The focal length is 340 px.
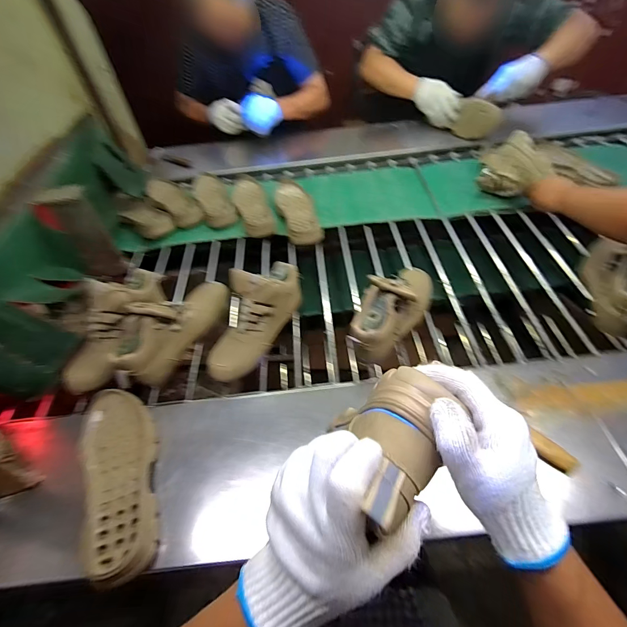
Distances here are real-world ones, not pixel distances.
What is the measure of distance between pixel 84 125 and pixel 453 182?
105.9cm

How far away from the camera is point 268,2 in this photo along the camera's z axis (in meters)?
1.051

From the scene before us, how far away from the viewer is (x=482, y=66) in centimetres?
129.9

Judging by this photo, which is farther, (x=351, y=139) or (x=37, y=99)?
(x=351, y=139)

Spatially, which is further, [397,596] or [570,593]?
[397,596]

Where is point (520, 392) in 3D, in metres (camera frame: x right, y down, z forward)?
(0.348, 0.133, 0.569)

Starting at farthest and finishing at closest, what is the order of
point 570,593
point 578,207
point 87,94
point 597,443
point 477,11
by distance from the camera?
point 477,11 > point 87,94 > point 578,207 > point 597,443 > point 570,593

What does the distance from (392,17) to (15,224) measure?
4.183ft

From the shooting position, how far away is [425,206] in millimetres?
952

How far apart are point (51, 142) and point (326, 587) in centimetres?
97.5

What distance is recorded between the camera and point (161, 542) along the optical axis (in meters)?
0.469

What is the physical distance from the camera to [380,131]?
1260mm

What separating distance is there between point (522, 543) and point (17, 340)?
771 mm

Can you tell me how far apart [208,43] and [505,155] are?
3.202ft

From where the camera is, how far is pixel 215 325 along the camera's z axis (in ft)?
2.354

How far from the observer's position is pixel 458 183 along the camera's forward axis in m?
1.051

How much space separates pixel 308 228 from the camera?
2.913 feet

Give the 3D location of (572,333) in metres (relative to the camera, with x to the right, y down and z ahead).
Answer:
(0.509, 0.038, 0.665)

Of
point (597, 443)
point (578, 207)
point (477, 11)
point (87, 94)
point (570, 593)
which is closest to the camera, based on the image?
point (570, 593)

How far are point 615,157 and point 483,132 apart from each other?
0.417 metres

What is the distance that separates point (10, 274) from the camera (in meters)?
0.603

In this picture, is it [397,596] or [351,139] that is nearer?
[397,596]

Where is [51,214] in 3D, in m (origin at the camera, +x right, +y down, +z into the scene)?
(-0.521, -0.197, 0.667)
